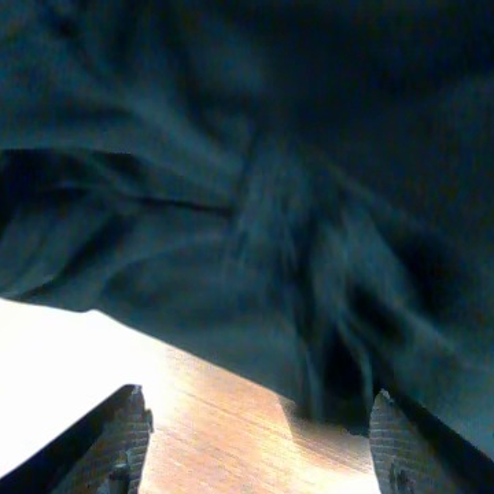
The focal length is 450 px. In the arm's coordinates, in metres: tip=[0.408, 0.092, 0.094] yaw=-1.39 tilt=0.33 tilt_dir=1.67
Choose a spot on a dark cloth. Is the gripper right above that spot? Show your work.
Dark cloth: at (361, 191)
Where the gripper would land: (338, 243)
Offset right in the picture ≈ 0.007 m
Offset up in the picture ≈ 0.023 m
Picture right, in the arm's axes = (cos(yaw), sin(yaw)) = (cos(-1.39), sin(-1.39)) = (0.180, -0.984)
Picture up, in the arm's axes = (-sin(yaw), cos(yaw)) = (0.984, 0.180)
Move = offset right × picture right + offset up × picture up = 0.007 × (0.180, -0.984) + 0.023 × (0.984, 0.180) = (0.024, -0.003) m
Goal = tip + move = (0.408, 0.092) + (0.024, -0.003) = (0.432, 0.089) m
Length of the move = √(0.024² + (-0.003)²) = 0.024 m
Lined up (within 0.02 m)? 0.024 ≥ 0.02, so no
